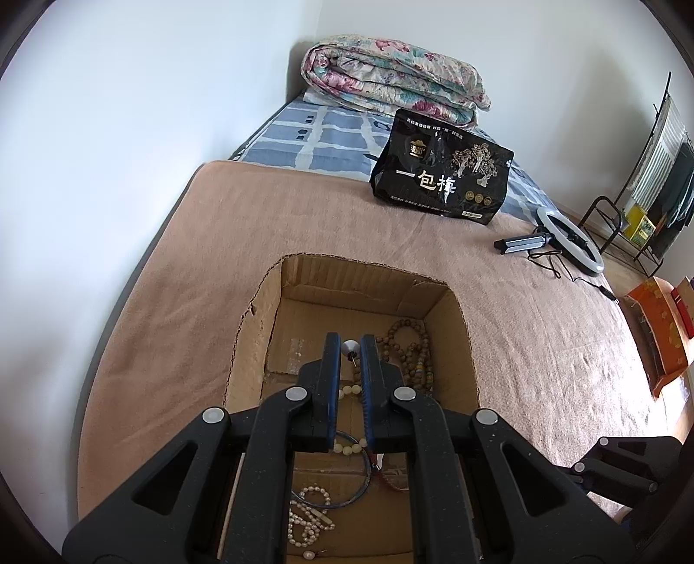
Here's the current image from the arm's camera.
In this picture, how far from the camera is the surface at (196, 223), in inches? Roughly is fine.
12 inches.

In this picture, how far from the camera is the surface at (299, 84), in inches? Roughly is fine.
37 inches.

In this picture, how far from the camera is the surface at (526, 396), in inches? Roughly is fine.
9 inches.

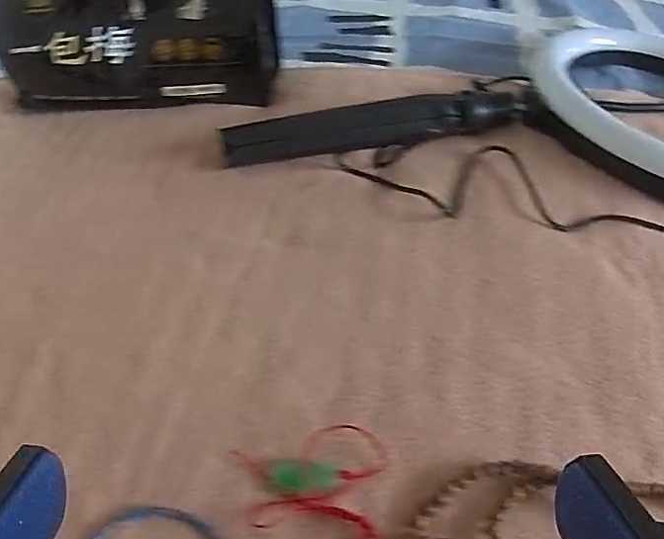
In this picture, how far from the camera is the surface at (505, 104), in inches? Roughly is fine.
16 inches.

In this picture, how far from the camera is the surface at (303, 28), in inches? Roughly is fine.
23 inches.

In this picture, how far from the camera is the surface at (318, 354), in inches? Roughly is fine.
12 inches.

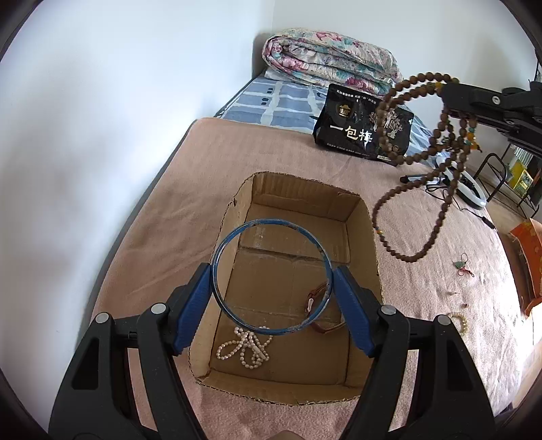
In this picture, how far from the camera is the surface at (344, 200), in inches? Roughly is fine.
11 inches.

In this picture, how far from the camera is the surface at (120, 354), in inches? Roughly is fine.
2 inches.

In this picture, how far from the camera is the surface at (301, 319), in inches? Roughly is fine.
9 inches.

